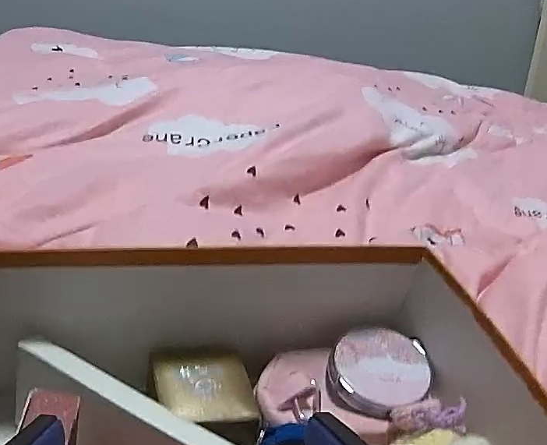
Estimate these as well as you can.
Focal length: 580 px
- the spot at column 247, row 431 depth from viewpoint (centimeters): 32
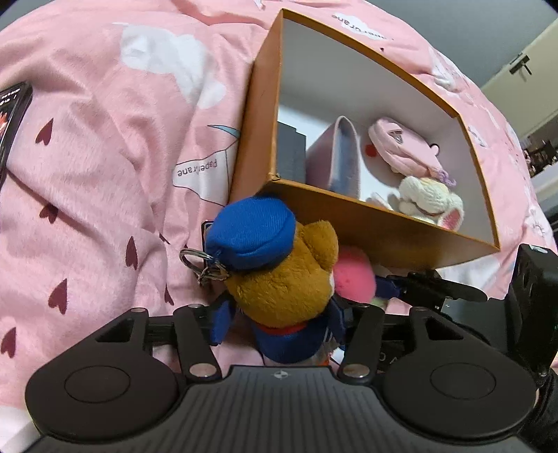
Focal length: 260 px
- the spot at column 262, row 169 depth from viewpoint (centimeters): 14
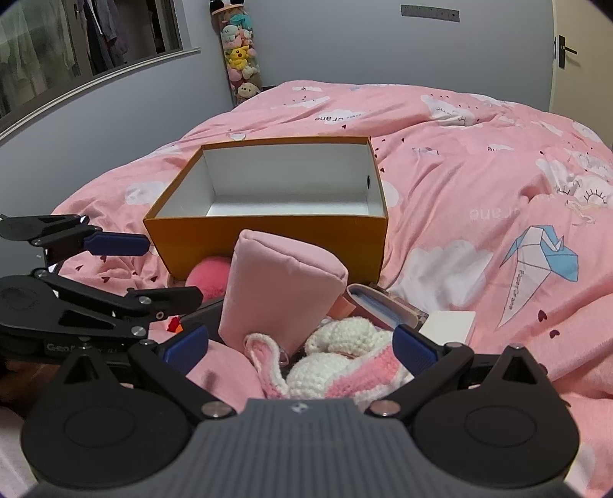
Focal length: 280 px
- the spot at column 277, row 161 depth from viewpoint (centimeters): 48
